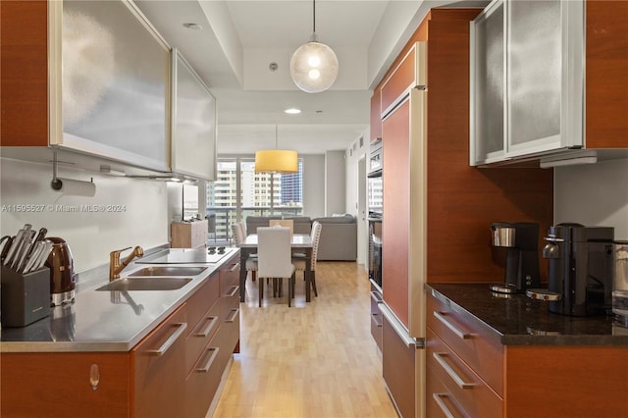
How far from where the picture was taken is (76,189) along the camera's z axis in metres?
2.09

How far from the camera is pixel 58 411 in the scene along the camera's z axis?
3.87 ft

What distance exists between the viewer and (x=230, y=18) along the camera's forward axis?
3078mm

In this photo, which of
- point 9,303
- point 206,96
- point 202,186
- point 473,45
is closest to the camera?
point 9,303

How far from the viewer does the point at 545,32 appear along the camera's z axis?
4.80 feet

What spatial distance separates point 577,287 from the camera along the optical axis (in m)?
1.44

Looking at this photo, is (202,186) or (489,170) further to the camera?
(202,186)

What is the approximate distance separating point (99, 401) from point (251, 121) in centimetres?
455

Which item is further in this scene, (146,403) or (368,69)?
(368,69)

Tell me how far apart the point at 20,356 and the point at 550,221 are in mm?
2281

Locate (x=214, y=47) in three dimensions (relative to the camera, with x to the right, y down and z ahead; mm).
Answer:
(-672, -1089, 2734)

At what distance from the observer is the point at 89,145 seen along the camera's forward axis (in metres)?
1.47

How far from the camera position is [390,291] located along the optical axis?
2535mm

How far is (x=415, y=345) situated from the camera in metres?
2.05

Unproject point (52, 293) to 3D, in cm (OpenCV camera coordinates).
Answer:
(-101, 33, 156)

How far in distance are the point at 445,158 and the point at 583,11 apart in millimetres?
848

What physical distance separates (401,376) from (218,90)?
288 centimetres

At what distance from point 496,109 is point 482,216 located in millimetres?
534

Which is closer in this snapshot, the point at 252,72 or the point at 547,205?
the point at 547,205

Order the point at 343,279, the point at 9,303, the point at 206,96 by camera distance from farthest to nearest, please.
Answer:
the point at 343,279 → the point at 206,96 → the point at 9,303

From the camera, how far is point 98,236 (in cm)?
232

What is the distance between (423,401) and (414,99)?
4.97 feet

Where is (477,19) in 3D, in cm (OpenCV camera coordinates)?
(80, -93, 198)
